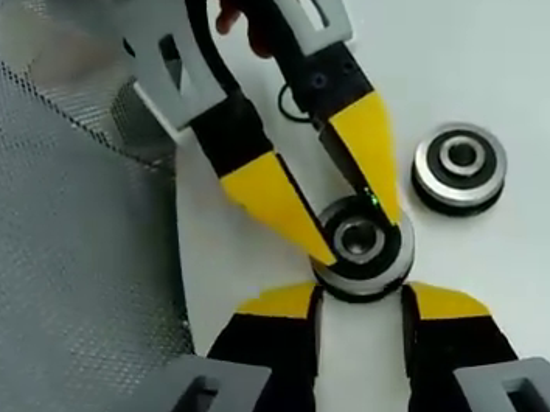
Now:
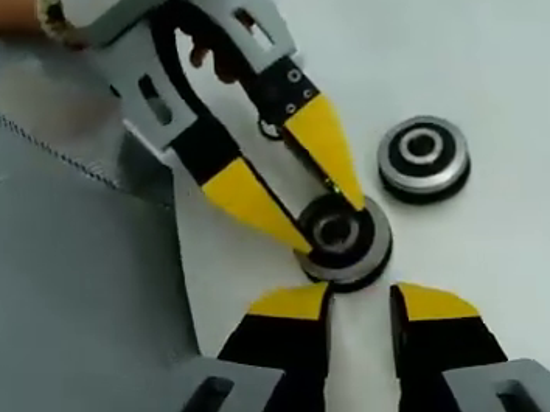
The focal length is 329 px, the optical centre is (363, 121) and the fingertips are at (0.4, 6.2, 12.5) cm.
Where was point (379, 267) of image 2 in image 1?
[400, 279]
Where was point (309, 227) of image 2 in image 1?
[331, 232]
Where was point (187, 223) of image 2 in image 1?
[188, 204]
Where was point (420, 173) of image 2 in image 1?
[457, 184]
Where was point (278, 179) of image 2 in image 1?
[301, 172]
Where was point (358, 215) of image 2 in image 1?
[388, 227]
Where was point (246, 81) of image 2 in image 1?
[284, 59]
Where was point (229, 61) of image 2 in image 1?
[270, 35]
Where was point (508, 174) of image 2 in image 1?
[540, 196]
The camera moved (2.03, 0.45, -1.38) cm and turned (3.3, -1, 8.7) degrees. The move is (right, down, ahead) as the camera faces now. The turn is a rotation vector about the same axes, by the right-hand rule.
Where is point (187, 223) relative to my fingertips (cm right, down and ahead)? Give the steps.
Match in image 1: (188, 204)
Lens distortion: too large to triangulate
Estimated depth: about 17.3 cm
Right of the camera: about -10.7 cm
Down from the camera: about 6.2 cm
Offset = (right, down, depth) - fingertips = (-10.7, 6.2, 17.3) - (0.4, 6.2, 12.5) = (-11.1, 0.0, 4.8) cm
If I closed now, would that point be between the fingertips? no
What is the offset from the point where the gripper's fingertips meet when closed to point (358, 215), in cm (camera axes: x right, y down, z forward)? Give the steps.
Match in image 1: (388, 227)
Lens distortion: small
Without the rotation = (388, 227) rotated by (-3.3, 1, -8.7) degrees = (412, 243)
Shift in x = 412 - 358 = 54 px
Pixels from centre = 412 - 363 = 49 px
Depth = (focal length * move right - pixels from centre * move ahead) / shift = (329 * 2.03 - 49 * (-1.38)) / 54 = (667.87 - (-67.62)) / 54 = 735.49 / 54 = 13.6 cm
Right of the camera = (x - centre x) * depth / focal length = (358 - 363) * 13.6 / 329 = -0.2 cm
Down from the camera = (y - centre y) * depth / focal length = (215 - 121) * 13.6 / 329 = 3.9 cm
Offset = (right, down, depth) - fingertips = (-0.2, 3.9, 13.6) - (0.4, 6.2, 12.5) = (-0.6, -2.3, 1.1) cm
If I closed now, would that point be between the fingertips? no
